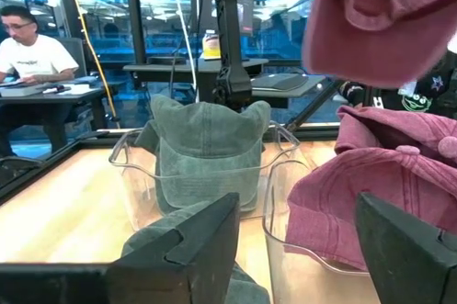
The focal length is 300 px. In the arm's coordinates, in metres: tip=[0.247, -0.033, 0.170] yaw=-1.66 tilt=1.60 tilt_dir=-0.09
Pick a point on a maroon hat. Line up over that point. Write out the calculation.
Maroon hat: pixel (437, 165)
Where the gripper would land: below the picture
Gap right in the picture ≈ 0.118 m
Gap up in the picture ≈ 0.118 m
Picture right, in the arm's axes = (cos(yaw), sin(yaw)) = (cos(-1.66), sin(-1.66)) = (-0.089, -0.996)
Picture up, in the arm's axes = (-sin(yaw), cos(yaw)) = (0.996, -0.089)
Move = gap right × picture right + gap up × picture up = 0.118 × (-0.089, -0.996) + 0.118 × (0.996, -0.089) = (0.107, -0.128) m
Goal = tip + move = (0.247, -0.033) + (0.107, -0.128) = (0.354, -0.161) m
Distance to move = √(0.107² + (-0.128)²) = 0.167 m
Lined up before the move (within 0.02 m)? 0.167 ≥ 0.02, so no
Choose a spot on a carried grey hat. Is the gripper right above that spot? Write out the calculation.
Carried grey hat: pixel (201, 138)
Where the gripper would land: below the picture
Gap right in the picture ≈ -0.111 m
Gap up in the picture ≈ 0.312 m
Picture right, in the arm's axes = (cos(yaw), sin(yaw)) = (cos(-1.66), sin(-1.66)) = (-0.089, -0.996)
Picture up, in the arm's axes = (-sin(yaw), cos(yaw)) = (0.996, -0.089)
Move = gap right × picture right + gap up × picture up = -0.111 × (-0.089, -0.996) + 0.312 × (0.996, -0.089) = (0.321, 0.083) m
Goal = tip + move = (0.247, -0.033) + (0.321, 0.083) = (0.568, 0.050) m
Distance to move = √(0.321² + 0.083²) = 0.332 m
Lined up (within 0.02 m)? 0.332 ≥ 0.02, so no
